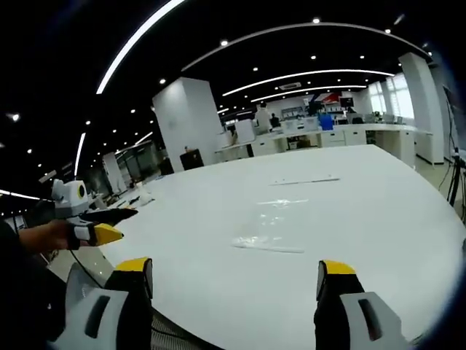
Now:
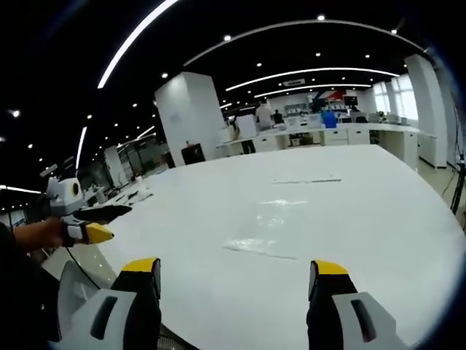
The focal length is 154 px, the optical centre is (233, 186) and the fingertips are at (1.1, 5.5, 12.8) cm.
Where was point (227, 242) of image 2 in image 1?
[231, 241]
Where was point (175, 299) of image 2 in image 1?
[180, 296]
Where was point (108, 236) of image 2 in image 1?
[117, 236]
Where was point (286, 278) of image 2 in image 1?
[292, 273]
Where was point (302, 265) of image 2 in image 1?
[306, 259]
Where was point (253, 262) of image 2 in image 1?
[258, 258]
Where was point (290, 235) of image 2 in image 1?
[292, 232]
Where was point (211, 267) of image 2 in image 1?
[216, 264]
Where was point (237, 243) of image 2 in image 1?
[241, 241]
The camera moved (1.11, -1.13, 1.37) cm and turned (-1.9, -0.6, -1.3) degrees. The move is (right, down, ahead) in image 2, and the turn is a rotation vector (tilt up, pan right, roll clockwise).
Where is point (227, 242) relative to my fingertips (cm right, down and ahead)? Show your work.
Same point in image 1: (231, 241)
Lens distortion: small
Without the rotation = (231, 241) rotated by (1.9, 0.6, 1.3) degrees = (231, 235)
Parallax in y = 235 − 242 = -7 px, too small to triangulate
Estimated depth ≈ 35.7 cm
Right of the camera ≈ -1.5 cm
Down from the camera ≈ 13.7 cm
Offset = (right, down, depth) − fingertips = (-1.5, 13.7, 35.7) − (1.1, 5.5, 12.8) = (-2.6, 8.2, 22.9) cm
Between the fingers? no
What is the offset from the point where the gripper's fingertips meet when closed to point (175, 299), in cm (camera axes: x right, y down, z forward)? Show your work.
Same point in image 1: (180, 296)
Lens distortion: too large to triangulate
Estimated depth ≈ 22.2 cm
Right of the camera ≈ -11.2 cm
Down from the camera ≈ 21.8 cm
Offset = (right, down, depth) − fingertips = (-11.2, 21.8, 22.2) − (1.1, 5.5, 12.8) = (-12.3, 16.3, 9.4) cm
Between the fingers? no
